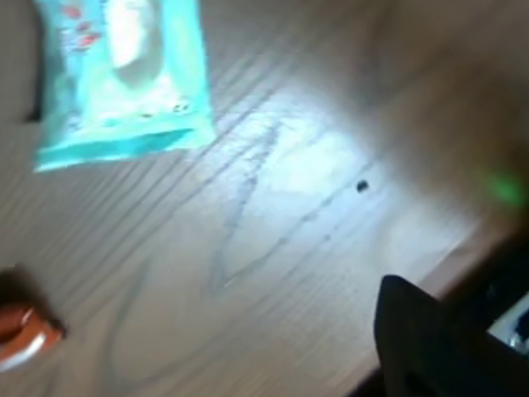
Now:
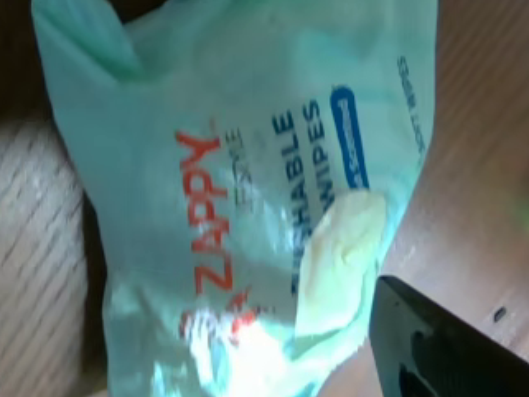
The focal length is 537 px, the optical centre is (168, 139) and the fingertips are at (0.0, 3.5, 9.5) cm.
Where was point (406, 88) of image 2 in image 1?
out of view
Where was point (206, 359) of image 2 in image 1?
[71, 60]
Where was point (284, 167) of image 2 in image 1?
out of view
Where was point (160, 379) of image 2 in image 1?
[58, 83]
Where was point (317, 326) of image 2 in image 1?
[126, 58]
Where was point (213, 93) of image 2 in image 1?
out of view
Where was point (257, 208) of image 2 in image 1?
out of view
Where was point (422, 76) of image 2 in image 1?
out of view
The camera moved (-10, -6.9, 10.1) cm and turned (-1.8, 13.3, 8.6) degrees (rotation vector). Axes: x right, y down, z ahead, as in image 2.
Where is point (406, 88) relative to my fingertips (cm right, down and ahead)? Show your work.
In image 1: out of view, so can't triangulate
Estimated depth ≈ 9.3 cm
Right of the camera = (x - centre x) × depth / focal length = (406 - 168) × 9.3 / 537 = 4.1 cm
Down from the camera = (y - centre y) × depth / focal length = (88 - 139) × 9.3 / 537 = -0.9 cm
Offset = (right, down, depth) - fingertips = (4.1, -0.9, 9.3) - (0.0, 3.5, 9.5) = (4.1, -4.4, -0.2) cm
Is that point where the fingertips would close? no
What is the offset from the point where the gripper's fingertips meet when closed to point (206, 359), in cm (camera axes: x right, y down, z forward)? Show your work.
In image 1: (71, 60)
Lens distortion: small
With the camera's turn undone = (71, 60) rotated by (1.8, -13.3, -8.6) degrees = (-80, 63)
Shift in y = 63 - 359 = -296 px
Pixels from centre = 63 - 139 = -76 px
Depth = (focal length × move down - pixels from centre × move ahead) / shift = (537 × (-6.9) - (-76) × 10.1) / (-296) = (-3705.3 - (-767.6)) / (-296) = -2937.7 / (-296) = 9.9 cm
Right of the camera = (x - centre x) × depth / focal length = (206 - 168) × 9.9 / 537 = 0.7 cm
Down from the camera = (y - centre y) × depth / focal length = (359 - 139) × 9.9 / 537 = 4.1 cm
Offset = (right, down, depth) - fingertips = (0.7, 4.1, 9.9) - (0.0, 3.5, 9.5) = (0.7, 0.6, 0.4) cm
Is that point where the fingertips would close? yes
